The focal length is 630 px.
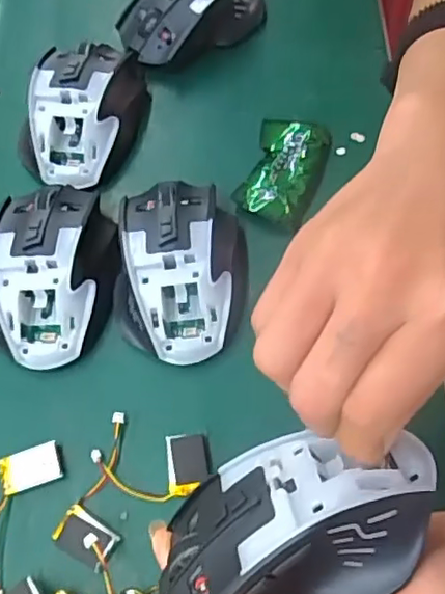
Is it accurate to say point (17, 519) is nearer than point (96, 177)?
Yes

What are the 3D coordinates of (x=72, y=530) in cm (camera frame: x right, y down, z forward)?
(-7.8, 12.1, 33.3)

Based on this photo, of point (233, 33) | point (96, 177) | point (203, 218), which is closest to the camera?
point (203, 218)

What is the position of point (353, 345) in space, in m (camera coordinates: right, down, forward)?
(0.042, 0.015, 0.198)

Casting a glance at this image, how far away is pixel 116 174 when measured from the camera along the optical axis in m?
0.430

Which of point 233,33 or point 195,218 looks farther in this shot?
point 233,33

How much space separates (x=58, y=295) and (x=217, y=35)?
0.765 feet

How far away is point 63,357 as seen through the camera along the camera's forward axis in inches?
14.58

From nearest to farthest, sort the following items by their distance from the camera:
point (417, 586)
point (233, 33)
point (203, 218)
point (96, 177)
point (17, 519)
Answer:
point (417, 586) < point (17, 519) < point (203, 218) < point (96, 177) < point (233, 33)

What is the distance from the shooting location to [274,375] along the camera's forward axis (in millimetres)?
213

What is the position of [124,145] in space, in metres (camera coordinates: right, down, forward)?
(-0.067, -0.104, 0.437)

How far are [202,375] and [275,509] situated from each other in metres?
0.153

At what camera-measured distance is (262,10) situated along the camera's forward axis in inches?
18.79

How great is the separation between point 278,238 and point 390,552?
226 mm

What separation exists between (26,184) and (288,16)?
240mm

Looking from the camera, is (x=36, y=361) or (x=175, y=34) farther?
(x=175, y=34)

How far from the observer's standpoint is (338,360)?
0.200 metres

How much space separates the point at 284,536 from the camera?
0.214 metres

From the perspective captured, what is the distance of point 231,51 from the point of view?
1.550 feet

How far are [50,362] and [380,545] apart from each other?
22.4 centimetres

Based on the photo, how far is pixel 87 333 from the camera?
37.6 centimetres

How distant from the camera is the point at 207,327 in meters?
0.364

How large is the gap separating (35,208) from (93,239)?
0.131 ft
